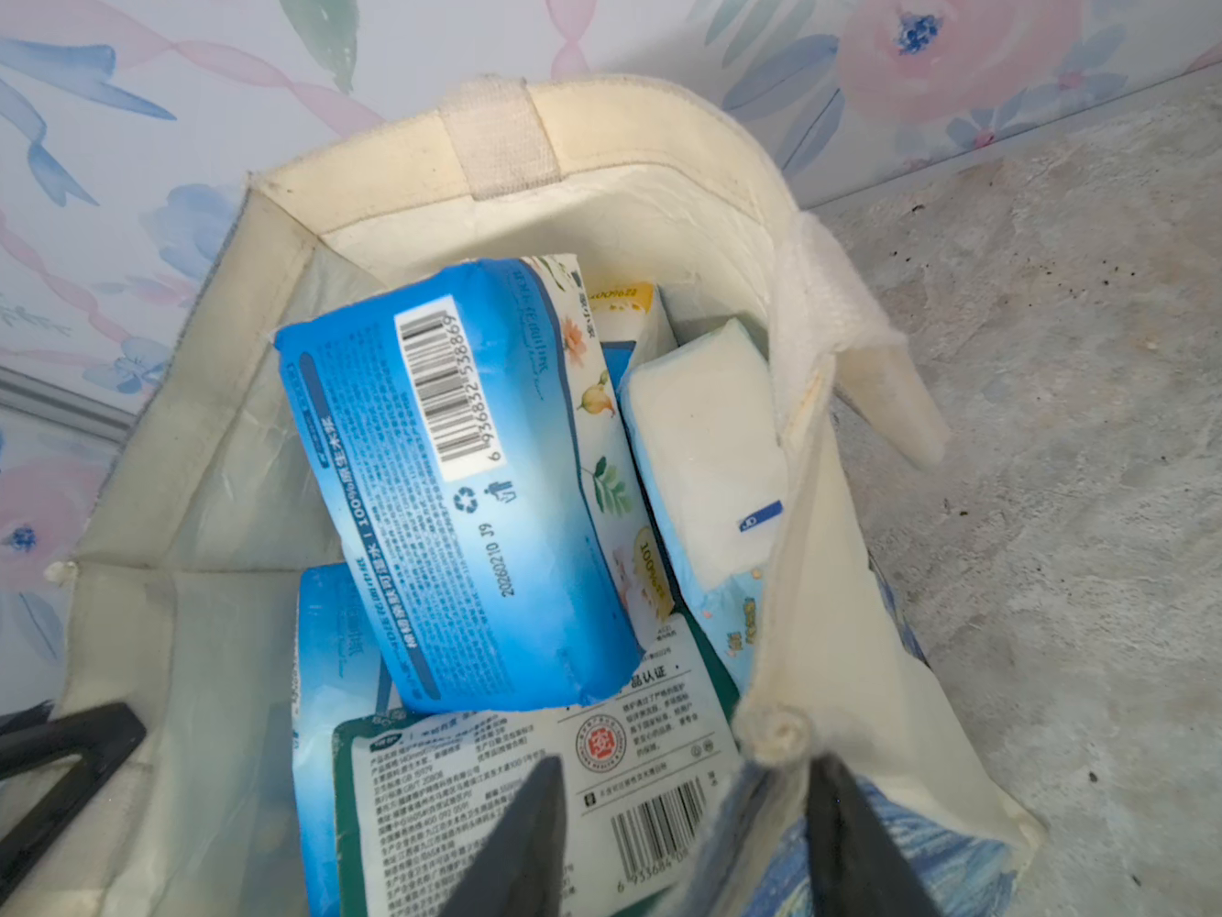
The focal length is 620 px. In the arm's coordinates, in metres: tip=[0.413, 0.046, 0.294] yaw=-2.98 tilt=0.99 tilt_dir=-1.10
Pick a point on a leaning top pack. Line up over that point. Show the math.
Leaning top pack: at (467, 481)
Going straight down, the gripper lands at: (705, 792)
Gap right in the picture ≈ -0.097 m
Gap up in the picture ≈ 0.078 m
Picture right, in the arm's axes = (cos(yaw), sin(yaw)) = (cos(-2.98), sin(-2.98)) = (-0.987, -0.161)
Picture up, in the arm's axes = (-sin(yaw), cos(yaw)) = (0.161, -0.987)
Move = gap right · picture right + gap up · picture up = -0.097 · (-0.987, -0.161) + 0.078 · (0.161, -0.987) = (0.108, -0.061) m
Target = tip + move = (0.413, 0.046) + (0.108, -0.061) = (0.521, -0.015) m
Distance to move = √(0.108² + (-0.061)²) = 0.124 m
Lined up already (within 0.02 m)? 0.124 ≥ 0.02, so no
